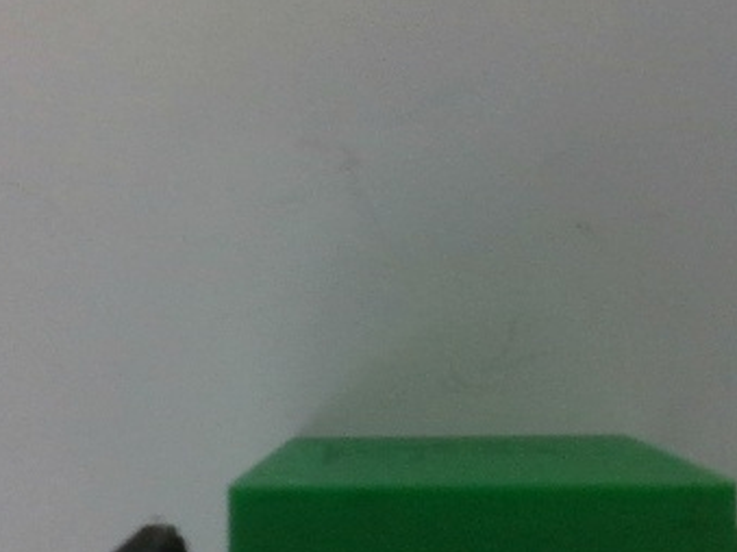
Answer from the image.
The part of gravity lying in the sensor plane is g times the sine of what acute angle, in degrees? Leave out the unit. 7
